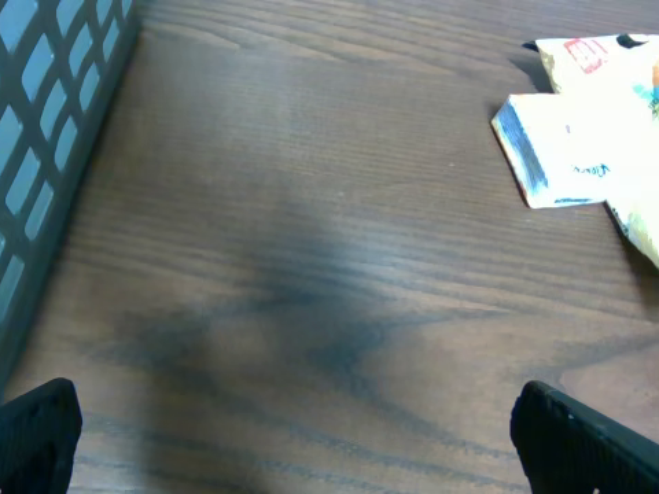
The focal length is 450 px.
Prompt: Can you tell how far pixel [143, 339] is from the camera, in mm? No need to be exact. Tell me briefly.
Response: Approximately 207 millimetres.

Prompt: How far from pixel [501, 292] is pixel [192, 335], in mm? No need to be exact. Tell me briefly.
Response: That's roughly 168 millimetres.

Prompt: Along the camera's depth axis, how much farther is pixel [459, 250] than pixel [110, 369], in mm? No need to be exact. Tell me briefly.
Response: Around 65 millimetres deeper.

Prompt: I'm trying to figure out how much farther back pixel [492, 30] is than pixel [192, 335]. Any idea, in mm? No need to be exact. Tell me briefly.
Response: 144 millimetres farther.

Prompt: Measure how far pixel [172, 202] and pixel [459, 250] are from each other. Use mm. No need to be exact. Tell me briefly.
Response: Around 164 millimetres.

